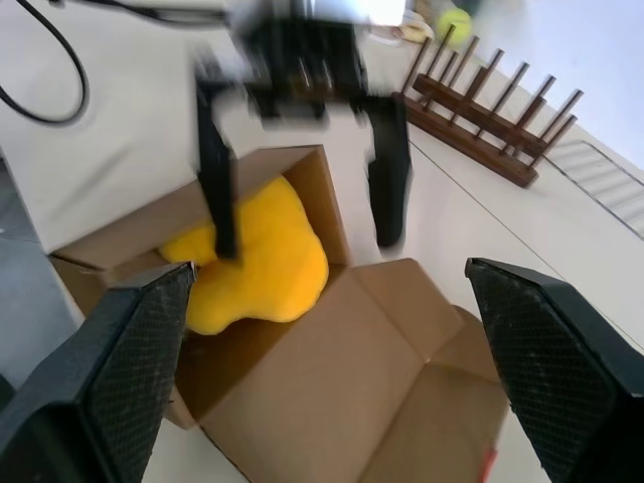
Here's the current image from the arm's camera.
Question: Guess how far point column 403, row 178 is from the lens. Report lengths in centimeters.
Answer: 18.2

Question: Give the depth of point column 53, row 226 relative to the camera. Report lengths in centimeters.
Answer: 27.5

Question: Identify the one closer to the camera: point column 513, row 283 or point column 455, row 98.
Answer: point column 513, row 283

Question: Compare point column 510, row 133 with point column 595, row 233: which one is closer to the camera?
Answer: point column 595, row 233

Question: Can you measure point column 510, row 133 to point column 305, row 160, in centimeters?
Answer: 42.3

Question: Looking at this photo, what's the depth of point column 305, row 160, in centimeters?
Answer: 24.8

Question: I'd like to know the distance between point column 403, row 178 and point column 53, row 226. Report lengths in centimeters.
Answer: 24.2

